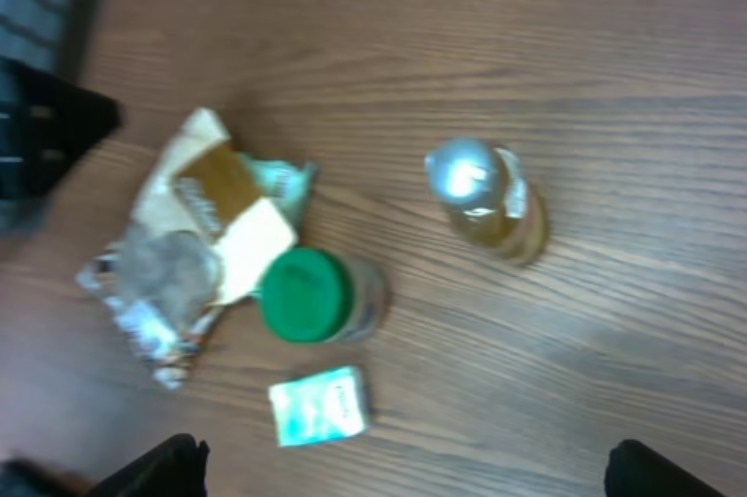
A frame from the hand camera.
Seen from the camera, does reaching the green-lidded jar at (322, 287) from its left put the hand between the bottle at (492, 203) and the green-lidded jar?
no
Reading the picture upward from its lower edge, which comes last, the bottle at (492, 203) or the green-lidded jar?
the bottle
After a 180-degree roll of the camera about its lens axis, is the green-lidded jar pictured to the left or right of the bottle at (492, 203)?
right
